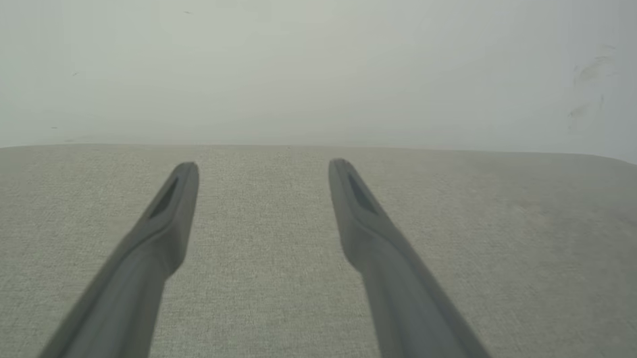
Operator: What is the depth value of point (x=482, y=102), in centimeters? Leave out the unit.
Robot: 73.4
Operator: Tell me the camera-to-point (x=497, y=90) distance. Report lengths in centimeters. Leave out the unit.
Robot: 72.4
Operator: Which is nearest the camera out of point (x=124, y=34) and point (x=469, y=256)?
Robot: point (x=469, y=256)
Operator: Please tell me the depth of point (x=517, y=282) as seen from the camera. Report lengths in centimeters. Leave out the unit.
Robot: 30.1
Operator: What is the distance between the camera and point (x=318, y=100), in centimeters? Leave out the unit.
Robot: 66.1
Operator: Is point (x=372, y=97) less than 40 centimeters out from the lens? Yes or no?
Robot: no
